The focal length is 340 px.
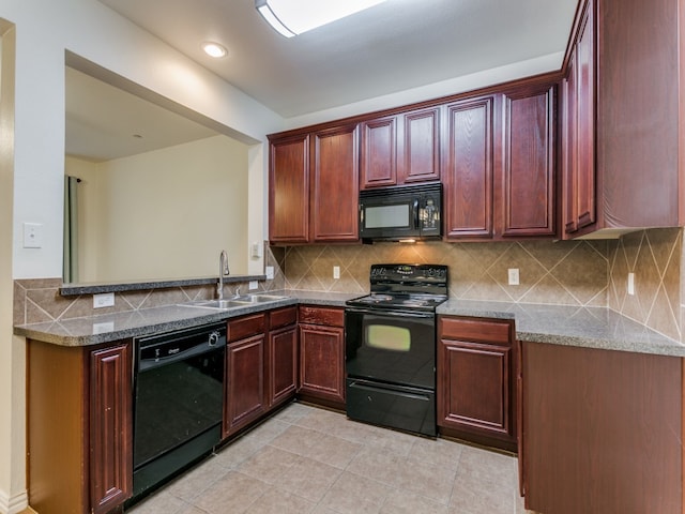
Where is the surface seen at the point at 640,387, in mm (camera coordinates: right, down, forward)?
(1134, 495, 1288)

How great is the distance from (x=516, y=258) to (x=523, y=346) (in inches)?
48.3

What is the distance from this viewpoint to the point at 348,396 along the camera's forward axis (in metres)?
2.58

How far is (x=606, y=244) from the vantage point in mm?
2354

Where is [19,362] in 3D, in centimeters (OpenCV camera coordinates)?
(-156, 51, 164)

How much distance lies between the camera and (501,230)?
2359 mm

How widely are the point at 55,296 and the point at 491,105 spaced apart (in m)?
2.88

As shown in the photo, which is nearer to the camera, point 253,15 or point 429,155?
point 253,15

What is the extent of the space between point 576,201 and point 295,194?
2.17 metres

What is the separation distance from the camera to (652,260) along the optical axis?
1519 mm

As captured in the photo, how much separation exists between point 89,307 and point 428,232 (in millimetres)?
2200

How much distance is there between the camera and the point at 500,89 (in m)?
2.32

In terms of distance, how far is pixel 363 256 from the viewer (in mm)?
3176

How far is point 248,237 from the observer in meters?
3.31

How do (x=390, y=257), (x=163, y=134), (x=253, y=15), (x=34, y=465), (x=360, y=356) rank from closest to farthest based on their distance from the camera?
(x=34, y=465) < (x=253, y=15) < (x=360, y=356) < (x=390, y=257) < (x=163, y=134)

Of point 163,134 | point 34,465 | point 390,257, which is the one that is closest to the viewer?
point 34,465

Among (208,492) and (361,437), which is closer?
(208,492)

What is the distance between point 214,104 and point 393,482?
291cm

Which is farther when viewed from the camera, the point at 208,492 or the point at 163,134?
the point at 163,134

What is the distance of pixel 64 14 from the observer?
1.79 meters

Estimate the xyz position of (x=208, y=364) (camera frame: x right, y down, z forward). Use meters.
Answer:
(-0.80, 0.64, 2.01)

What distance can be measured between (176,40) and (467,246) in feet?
8.44

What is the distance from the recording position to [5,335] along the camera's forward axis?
163cm
